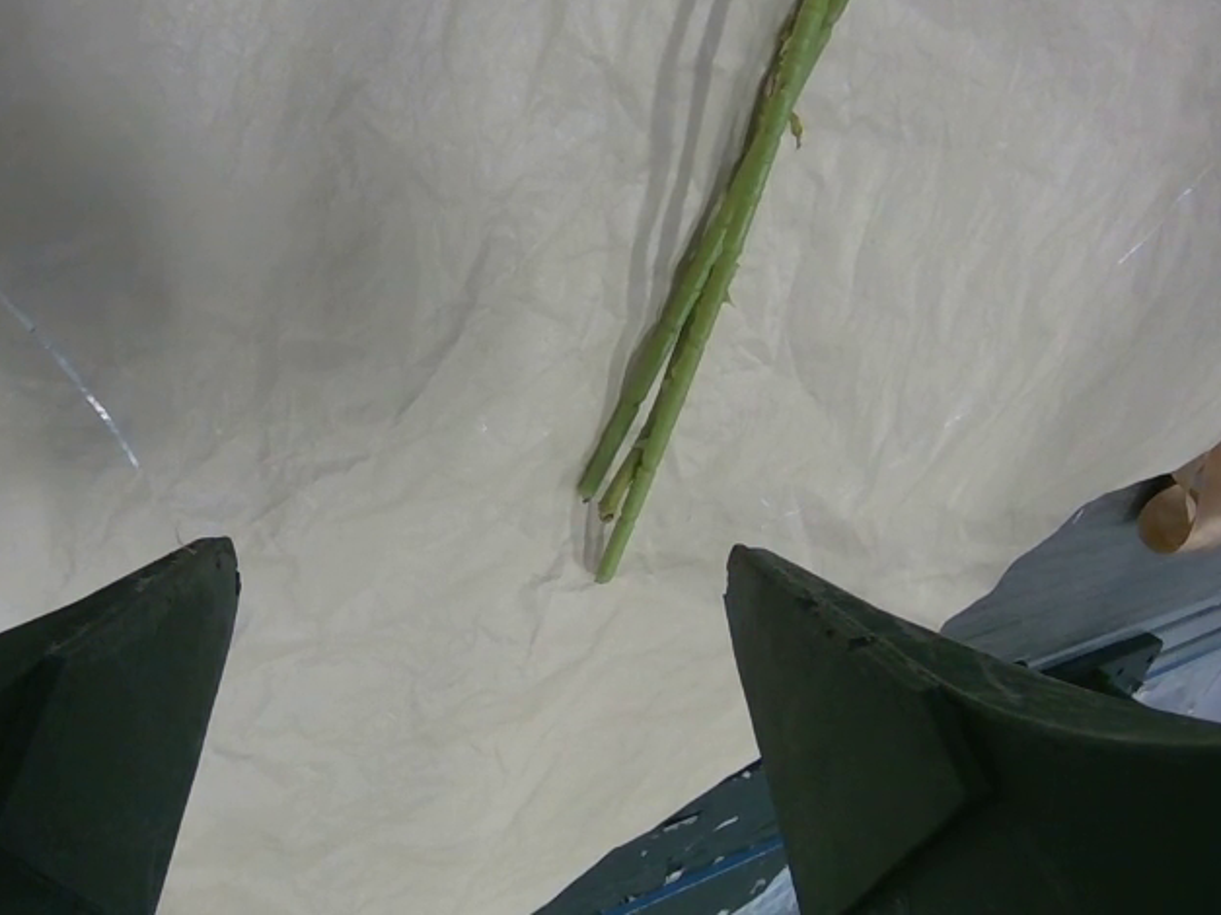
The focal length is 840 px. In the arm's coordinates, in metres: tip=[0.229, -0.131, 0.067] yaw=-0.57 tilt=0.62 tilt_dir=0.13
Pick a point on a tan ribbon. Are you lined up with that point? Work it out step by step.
Tan ribbon: pixel (1212, 501)
Where the gripper would land, going straight down: (361, 431)
Error right in the image ~ 0.420 m
Error up in the image ~ -0.127 m
Image right, in the arm's axes = (cos(yaw), sin(yaw)) = (cos(-0.57), sin(-0.57)) = (0.842, -0.540)
Image up, in the arm's axes = (-sin(yaw), cos(yaw)) = (0.540, 0.842)
Move = error right * image right + error up * image up = 0.420 * (0.842, -0.540) + (-0.127) * (0.540, 0.842) = (0.285, -0.334) m
Goal = tip + move = (0.229, -0.131) + (0.285, -0.334) = (0.514, -0.465) m
Distance to move = sqrt(0.285**2 + (-0.334)**2) = 0.439 m
Lined up (within 0.02 m)? 0.439 >= 0.02, so no
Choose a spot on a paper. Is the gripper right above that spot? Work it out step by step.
Paper: pixel (318, 195)
Where the gripper would land, going straight down: (361, 431)
Error right in the image ~ -0.006 m
Error up in the image ~ 0.053 m
Image right, in the arm's axes = (cos(yaw), sin(yaw)) = (cos(-0.57), sin(-0.57)) = (0.842, -0.540)
Image up, in the arm's axes = (-sin(yaw), cos(yaw)) = (0.540, 0.842)
Move = error right * image right + error up * image up = -0.006 * (0.842, -0.540) + 0.053 * (0.540, 0.842) = (0.024, 0.048) m
Goal = tip + move = (0.229, -0.131) + (0.024, 0.048) = (0.253, -0.083) m
Distance to move = sqrt(0.024**2 + 0.048**2) = 0.054 m
Lined up (within 0.02 m)? 0.054 >= 0.02, so no
